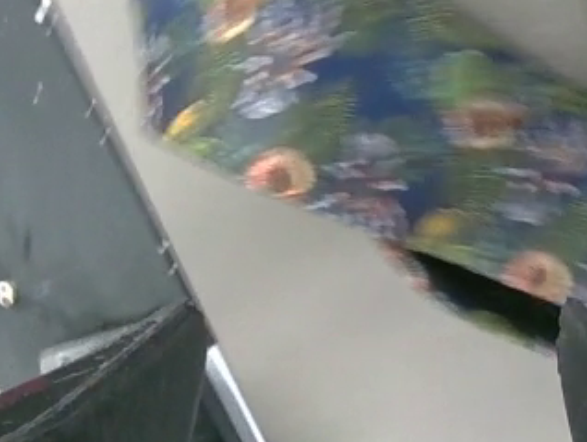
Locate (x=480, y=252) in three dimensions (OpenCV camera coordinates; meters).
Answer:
(0.057, 0.010, 0.216)

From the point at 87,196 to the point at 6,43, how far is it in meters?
0.065

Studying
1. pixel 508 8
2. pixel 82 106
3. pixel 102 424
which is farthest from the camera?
pixel 82 106

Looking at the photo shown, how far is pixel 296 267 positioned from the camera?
293 millimetres

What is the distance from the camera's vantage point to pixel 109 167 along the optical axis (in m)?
0.299

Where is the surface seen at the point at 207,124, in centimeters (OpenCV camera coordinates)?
(-2.5, -2.9, 22.7)

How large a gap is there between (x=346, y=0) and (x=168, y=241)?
134 millimetres

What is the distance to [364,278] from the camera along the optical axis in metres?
0.286

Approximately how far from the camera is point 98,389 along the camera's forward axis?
10.1 centimetres

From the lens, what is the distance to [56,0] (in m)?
0.281

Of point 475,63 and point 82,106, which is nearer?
point 475,63

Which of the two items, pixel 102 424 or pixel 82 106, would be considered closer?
pixel 102 424

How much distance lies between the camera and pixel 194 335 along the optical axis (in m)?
0.145

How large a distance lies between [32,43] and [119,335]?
121 millimetres

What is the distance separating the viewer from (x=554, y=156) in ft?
0.712

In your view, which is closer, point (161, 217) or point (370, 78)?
point (370, 78)

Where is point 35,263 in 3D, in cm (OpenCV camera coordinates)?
(-10.6, 1.8, 32.0)

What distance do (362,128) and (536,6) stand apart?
0.248 feet

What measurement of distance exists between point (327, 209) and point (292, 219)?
71mm

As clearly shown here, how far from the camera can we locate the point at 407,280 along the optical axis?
0.922 feet

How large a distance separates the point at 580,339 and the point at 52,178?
0.235 metres

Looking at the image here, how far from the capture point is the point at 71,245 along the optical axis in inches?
12.35

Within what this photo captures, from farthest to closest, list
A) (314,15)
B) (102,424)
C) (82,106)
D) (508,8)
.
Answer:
(82,106), (508,8), (314,15), (102,424)
